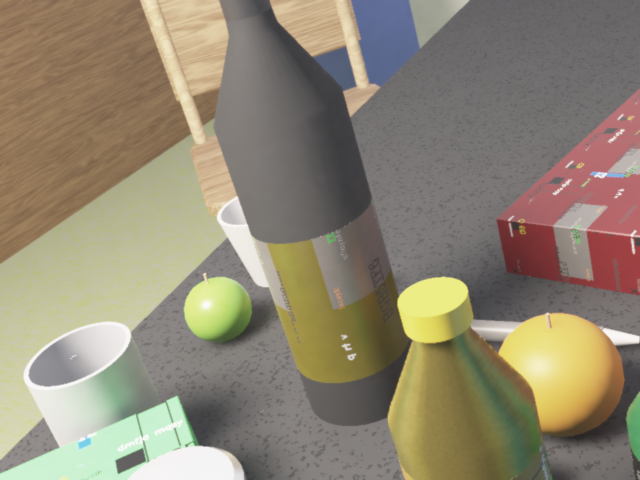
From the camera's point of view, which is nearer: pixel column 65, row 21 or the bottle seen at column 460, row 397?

the bottle seen at column 460, row 397

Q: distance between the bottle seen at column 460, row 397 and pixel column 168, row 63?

around 150.3 cm

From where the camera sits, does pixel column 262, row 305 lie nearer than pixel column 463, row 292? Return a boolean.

false

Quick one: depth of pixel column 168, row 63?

around 174.1 cm

